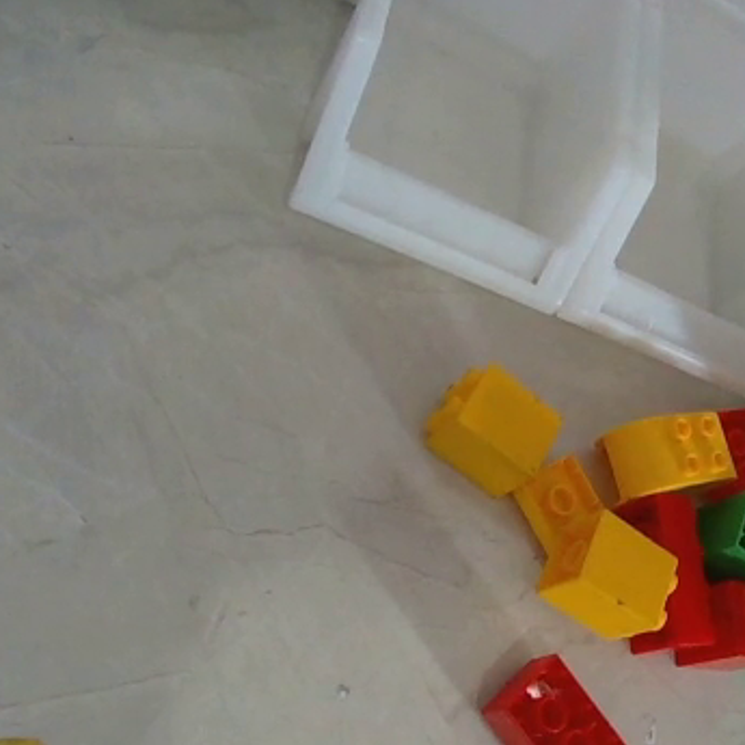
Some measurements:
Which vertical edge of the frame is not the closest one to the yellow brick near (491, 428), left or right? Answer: Left
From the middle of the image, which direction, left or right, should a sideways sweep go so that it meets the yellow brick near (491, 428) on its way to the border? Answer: Right
